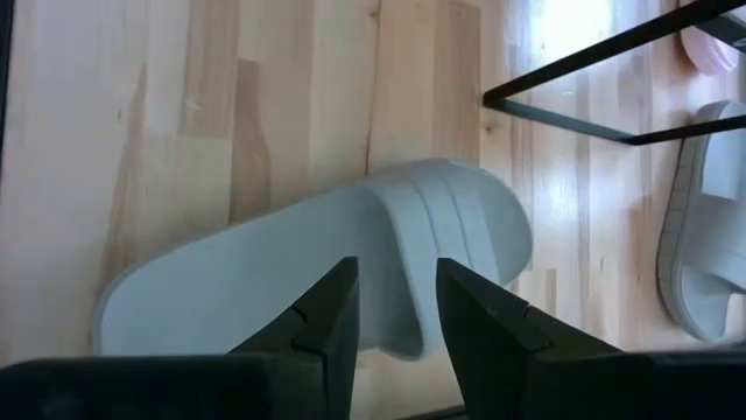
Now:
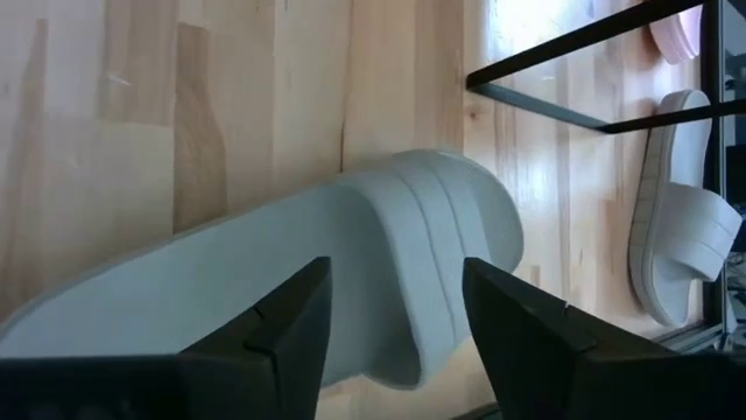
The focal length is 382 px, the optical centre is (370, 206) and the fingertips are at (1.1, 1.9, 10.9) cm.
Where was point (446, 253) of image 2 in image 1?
[450, 251]
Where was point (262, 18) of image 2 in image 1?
[303, 52]
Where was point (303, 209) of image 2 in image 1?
[330, 207]
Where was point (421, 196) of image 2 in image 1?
[428, 200]
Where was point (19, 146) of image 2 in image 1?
[126, 155]
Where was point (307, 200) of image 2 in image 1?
[333, 199]
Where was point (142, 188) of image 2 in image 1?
[208, 185]
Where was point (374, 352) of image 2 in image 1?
[386, 330]
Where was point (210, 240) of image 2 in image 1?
[256, 231]
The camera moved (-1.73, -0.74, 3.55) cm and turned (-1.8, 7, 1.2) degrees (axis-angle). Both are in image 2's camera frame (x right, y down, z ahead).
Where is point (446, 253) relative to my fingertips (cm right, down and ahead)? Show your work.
In image 1: (450, 251)
Lens distortion: small
Corrected for the turn = (450, 251) rotated by (1.8, -7, -1.2) degrees = (403, 237)
Shift in x = 403 - 446 = -43 px
Pixels from centre = 403 - 370 = 33 px
Depth = (focal length * move right - pixels from centre * move ahead) / shift = (382 * (-1.73) - 33 * 3.55) / (-43) = (-660.86 - 117.15) / (-43) = -778.01 / (-43) = 18.1 cm
Right of the camera = (x - centre x) * depth / focal length = (446 - 370) * 18.1 / 382 = 3.6 cm
Down from the camera = (y - centre y) * depth / focal length = (253 - 206) * 18.1 / 382 = 2.2 cm
Offset = (right, down, depth) - fingertips = (3.6, 2.2, 18.1) - (1.1, 1.9, 10.9) = (2.5, 0.3, 7.2) cm
Would closing now pinch that exact spot? no
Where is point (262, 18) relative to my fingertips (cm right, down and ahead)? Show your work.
In image 1: (303, 52)
Lens distortion: small
Corrected for the turn = (303, 52) rotated by (1.8, -7, -1.2) degrees = (249, 35)
Shift in y = 35 - 18 = 17 px
Pixels from centre = 35 - 206 = -171 px
Depth = (focal length * move down - pixels from centre * move ahead) / shift = (382 * (-0.74) - (-171) * 3.55) / 17 = (-282.68 - (-607.05)) / 17 = 324.37 / 17 = 19.1 cm
Right of the camera = (x - centre x) * depth / focal length = (262 - 370) * 19.1 / 382 = -5.4 cm
Down from the camera = (y - centre y) * depth / focal length = (18 - 206) * 19.1 / 382 = -9.4 cm
Offset = (right, down, depth) - fingertips = (-5.4, -9.4, 19.1) - (1.1, 1.9, 10.9) = (-6.5, -11.3, 8.2) cm
Would closing now pinch that exact spot? no
